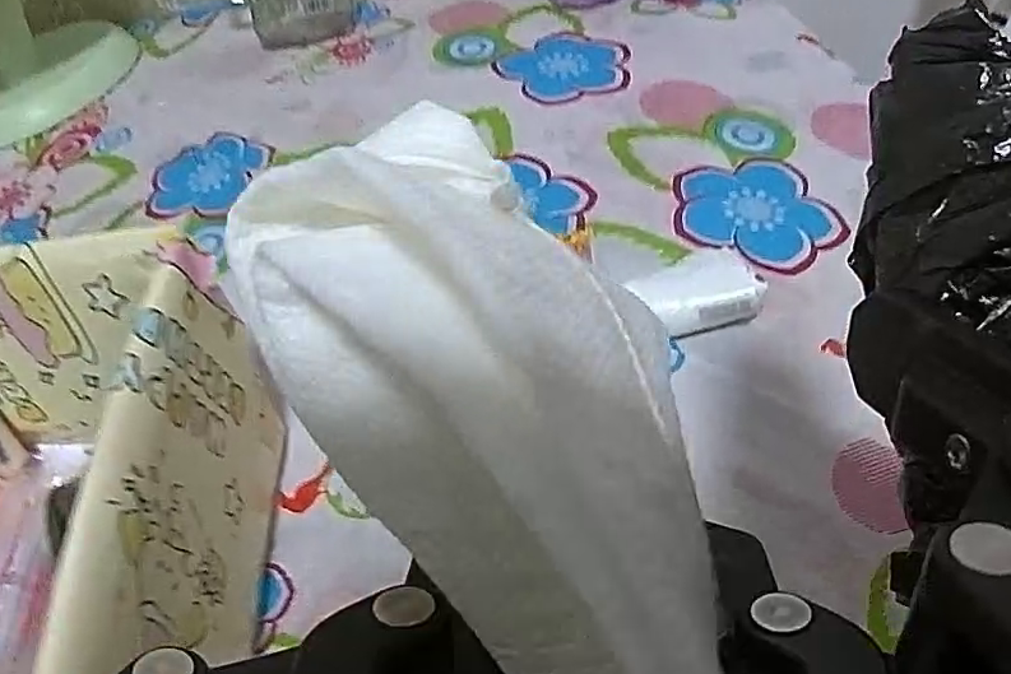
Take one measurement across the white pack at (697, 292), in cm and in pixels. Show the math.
True span ~ 2.9 cm
Endpoints: (683, 259), (714, 330)
Span in pixels = sqrt((714 - 683)**2 + (330 - 259)**2) = 77 px
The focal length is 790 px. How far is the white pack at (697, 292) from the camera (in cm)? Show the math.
Distance = focal length * true span / span in pixels = 790 * 2.9 / 77 = 29.8 cm
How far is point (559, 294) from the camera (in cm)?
7.6
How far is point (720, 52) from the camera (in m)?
0.479
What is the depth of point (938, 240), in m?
0.112
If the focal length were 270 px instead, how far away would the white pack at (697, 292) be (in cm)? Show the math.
Distance = focal length * true span / span in pixels = 270 * 2.9 / 77 = 10.2 cm
